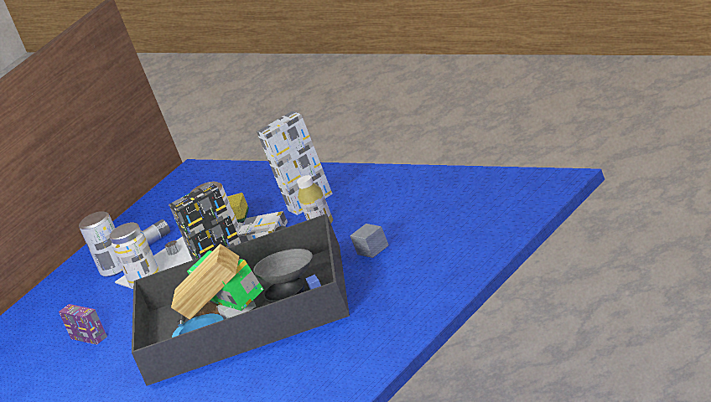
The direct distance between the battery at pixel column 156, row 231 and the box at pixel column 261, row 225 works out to 0.28 m.
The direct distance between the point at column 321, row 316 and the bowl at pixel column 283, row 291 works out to 0.18 m.
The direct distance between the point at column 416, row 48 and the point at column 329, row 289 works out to 3.20 m.
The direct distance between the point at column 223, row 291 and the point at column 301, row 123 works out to 0.49 m.
